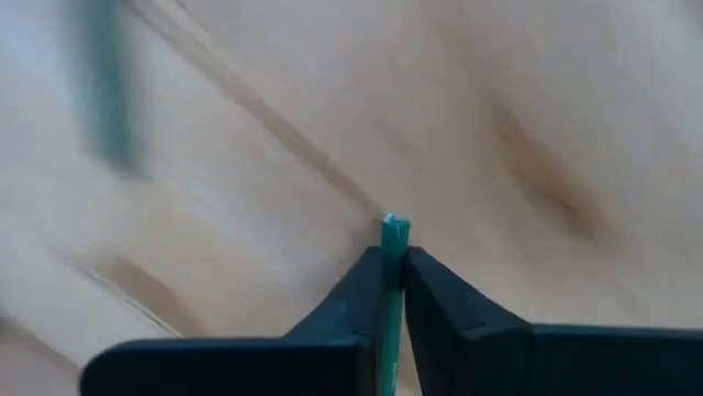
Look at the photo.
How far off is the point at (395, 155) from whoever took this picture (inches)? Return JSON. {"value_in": 4.2}
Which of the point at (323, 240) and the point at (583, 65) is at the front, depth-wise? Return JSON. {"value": "point at (583, 65)"}
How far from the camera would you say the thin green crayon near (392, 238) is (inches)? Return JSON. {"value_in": 4.1}
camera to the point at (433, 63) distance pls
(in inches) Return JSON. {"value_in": 3.9}
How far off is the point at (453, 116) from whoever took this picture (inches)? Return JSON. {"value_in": 4.0}
